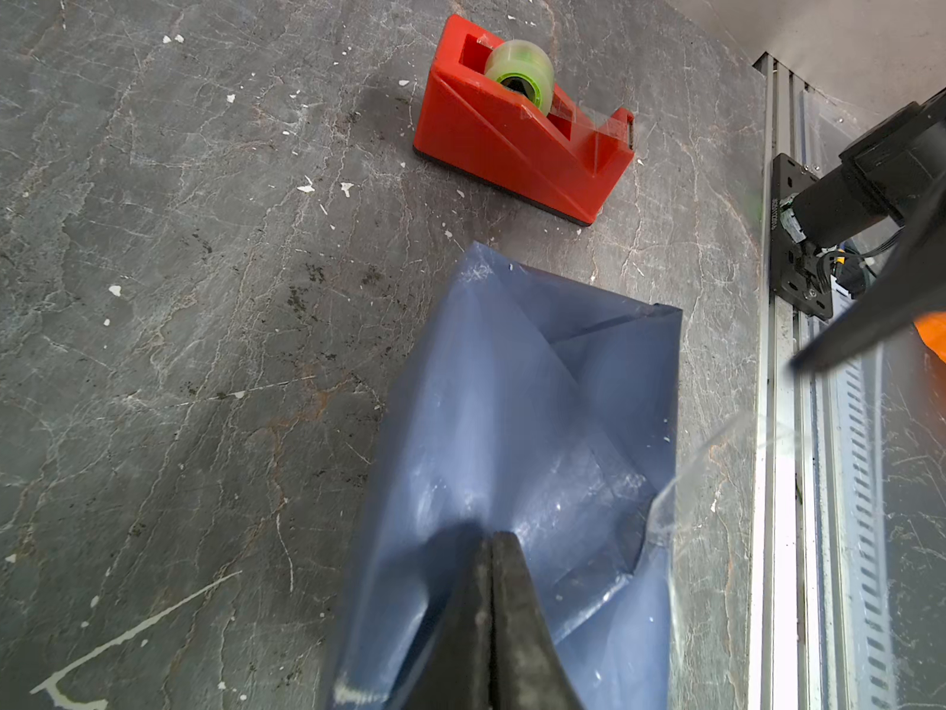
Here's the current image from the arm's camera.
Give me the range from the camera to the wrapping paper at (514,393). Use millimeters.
Around 102 millimeters.
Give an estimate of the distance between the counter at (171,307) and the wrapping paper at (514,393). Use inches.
~7.8 inches
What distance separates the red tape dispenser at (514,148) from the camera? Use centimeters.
Roughly 27.4 centimeters from the viewpoint.
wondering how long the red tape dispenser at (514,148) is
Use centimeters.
Best guess, 14.3 centimeters.
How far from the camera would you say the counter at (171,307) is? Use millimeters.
203 millimeters, roughly.
